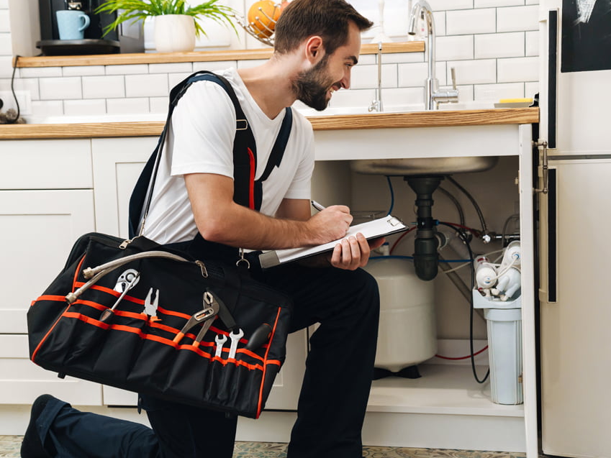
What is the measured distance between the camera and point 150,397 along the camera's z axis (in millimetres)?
1480

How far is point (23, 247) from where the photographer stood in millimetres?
1940

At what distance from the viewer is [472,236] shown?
2.33 metres

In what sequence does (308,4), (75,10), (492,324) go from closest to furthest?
(308,4), (492,324), (75,10)

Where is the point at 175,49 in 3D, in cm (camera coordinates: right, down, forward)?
(-44, -61, 249)

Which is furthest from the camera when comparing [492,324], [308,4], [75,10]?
[75,10]

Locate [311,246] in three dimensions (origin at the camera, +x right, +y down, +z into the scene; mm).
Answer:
(12, 37, 1559)

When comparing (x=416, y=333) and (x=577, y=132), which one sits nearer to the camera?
(x=577, y=132)

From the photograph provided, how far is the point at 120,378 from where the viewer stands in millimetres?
1324

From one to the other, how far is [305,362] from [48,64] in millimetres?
1424

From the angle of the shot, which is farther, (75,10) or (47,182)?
(75,10)

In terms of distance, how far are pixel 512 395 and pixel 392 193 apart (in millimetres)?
815

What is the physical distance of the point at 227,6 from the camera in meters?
2.66

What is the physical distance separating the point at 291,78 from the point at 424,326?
908 mm

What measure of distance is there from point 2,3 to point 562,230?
1975 millimetres

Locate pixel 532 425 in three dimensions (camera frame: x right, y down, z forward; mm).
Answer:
(466, 404, 1496)

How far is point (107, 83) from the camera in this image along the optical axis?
250 centimetres

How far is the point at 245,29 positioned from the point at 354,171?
0.71 metres

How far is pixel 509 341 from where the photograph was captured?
5.94 ft

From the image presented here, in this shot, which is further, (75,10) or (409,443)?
(75,10)

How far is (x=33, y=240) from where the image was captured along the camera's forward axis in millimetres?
1935

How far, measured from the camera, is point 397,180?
2.43 metres

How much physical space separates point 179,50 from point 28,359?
3.75 feet
